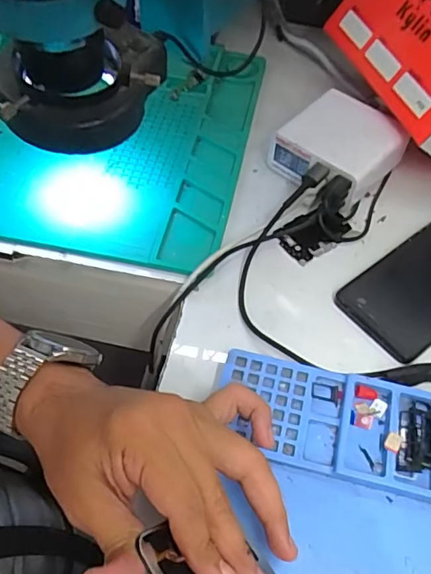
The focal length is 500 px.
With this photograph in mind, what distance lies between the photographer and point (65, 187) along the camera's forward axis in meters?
0.430

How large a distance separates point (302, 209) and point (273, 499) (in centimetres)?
25.6

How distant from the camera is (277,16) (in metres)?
0.599

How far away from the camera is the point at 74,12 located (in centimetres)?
27.6

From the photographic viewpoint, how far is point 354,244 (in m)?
0.416

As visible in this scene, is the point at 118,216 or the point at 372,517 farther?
the point at 118,216

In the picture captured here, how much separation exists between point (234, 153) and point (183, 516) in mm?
328

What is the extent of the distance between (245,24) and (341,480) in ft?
1.635

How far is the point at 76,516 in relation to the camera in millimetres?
236

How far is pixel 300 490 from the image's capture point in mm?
286

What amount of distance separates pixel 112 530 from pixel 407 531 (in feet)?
0.563

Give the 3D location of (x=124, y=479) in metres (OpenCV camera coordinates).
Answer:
(-0.044, 0.095, 0.236)

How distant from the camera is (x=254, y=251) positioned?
15.36 inches

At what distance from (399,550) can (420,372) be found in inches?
4.75

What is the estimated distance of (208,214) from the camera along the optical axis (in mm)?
418

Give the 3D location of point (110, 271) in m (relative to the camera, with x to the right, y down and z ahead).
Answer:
(-0.080, -0.009, 0.388)

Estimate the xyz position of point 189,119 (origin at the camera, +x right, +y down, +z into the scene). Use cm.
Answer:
(-2.3, -15.0, 48.5)

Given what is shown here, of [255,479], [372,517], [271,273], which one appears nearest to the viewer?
[255,479]

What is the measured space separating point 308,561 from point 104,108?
297 millimetres

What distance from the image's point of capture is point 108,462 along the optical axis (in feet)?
0.770

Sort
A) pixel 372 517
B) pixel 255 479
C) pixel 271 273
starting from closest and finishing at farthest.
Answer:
pixel 255 479, pixel 372 517, pixel 271 273

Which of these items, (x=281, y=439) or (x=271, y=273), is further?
(x=271, y=273)

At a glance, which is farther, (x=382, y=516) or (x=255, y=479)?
(x=382, y=516)
